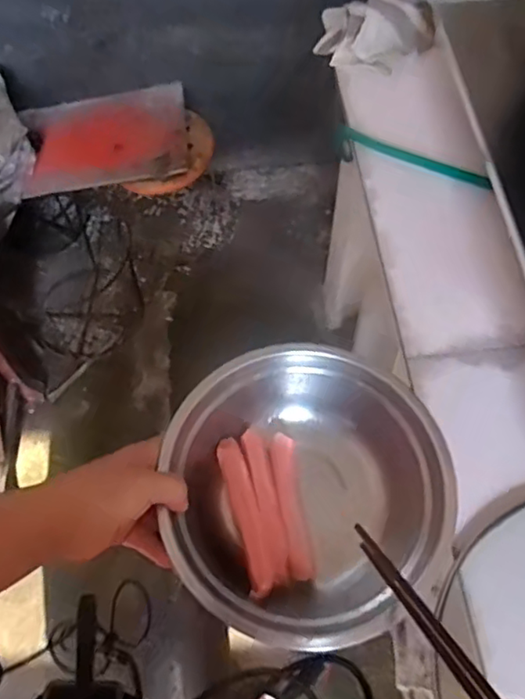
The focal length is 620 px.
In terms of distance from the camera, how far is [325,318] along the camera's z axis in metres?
1.573

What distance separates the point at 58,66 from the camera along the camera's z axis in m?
1.501

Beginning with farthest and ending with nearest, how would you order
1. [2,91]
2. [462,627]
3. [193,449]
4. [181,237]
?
1. [181,237]
2. [2,91]
3. [462,627]
4. [193,449]

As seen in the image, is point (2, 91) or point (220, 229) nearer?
point (2, 91)

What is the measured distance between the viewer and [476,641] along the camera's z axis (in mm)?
561

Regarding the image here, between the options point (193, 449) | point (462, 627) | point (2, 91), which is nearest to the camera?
point (193, 449)

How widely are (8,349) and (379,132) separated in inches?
36.65

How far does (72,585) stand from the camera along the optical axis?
3.922 feet

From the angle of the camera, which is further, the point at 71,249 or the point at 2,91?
the point at 71,249

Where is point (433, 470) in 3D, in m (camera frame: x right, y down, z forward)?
(0.124, 0.089, 0.461)

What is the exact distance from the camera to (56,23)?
141.3 cm

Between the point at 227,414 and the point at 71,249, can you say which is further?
the point at 71,249

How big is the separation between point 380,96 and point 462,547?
649 millimetres

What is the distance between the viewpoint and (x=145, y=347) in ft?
5.115

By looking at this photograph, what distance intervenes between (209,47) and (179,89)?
12.5 centimetres

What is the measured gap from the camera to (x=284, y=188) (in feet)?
6.015

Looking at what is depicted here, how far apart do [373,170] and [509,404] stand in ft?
1.232

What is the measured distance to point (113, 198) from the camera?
1772mm

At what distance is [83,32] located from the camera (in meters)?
1.451

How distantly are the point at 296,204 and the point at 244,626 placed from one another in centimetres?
148.3

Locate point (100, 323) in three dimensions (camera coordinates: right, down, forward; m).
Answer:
(-0.420, -0.066, 1.576)

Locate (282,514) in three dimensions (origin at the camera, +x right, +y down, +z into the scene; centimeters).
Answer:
(1.4, 13.0, 49.0)

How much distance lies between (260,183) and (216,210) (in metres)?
0.187
